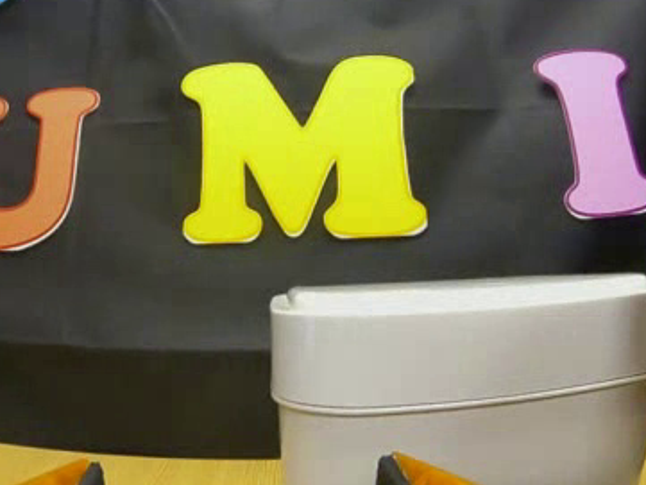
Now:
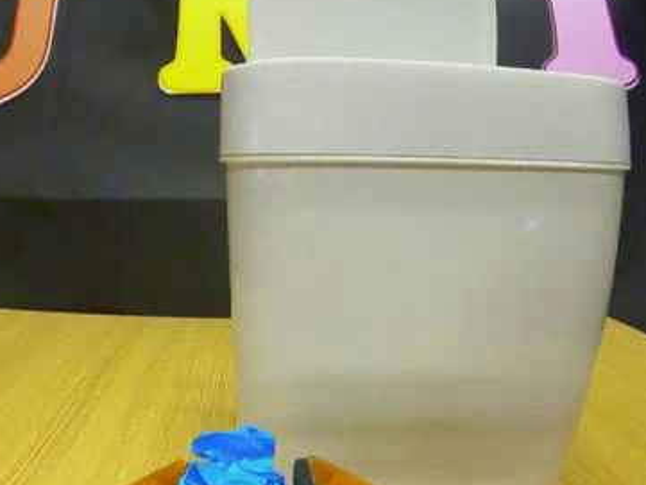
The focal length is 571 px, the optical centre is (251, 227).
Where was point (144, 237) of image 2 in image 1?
[172, 386]
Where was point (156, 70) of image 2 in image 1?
[181, 219]
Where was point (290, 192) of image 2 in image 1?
[343, 438]
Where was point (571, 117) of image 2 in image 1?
[607, 334]
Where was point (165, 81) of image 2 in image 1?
[190, 231]
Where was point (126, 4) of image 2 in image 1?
[148, 147]
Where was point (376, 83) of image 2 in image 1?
[426, 331]
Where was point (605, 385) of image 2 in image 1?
out of view
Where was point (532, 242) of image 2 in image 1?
[570, 457]
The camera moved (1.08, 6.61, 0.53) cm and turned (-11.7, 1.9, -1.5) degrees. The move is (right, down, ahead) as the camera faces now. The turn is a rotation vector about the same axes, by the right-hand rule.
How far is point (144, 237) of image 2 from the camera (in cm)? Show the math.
Same point in image 1: (172, 386)
Lens distortion: too large to triangulate
Depth by eye ≈ 76.1 cm
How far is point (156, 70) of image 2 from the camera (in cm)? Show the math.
Same point in image 1: (181, 219)
Lens distortion: too large to triangulate
Depth by eye ≈ 74.9 cm
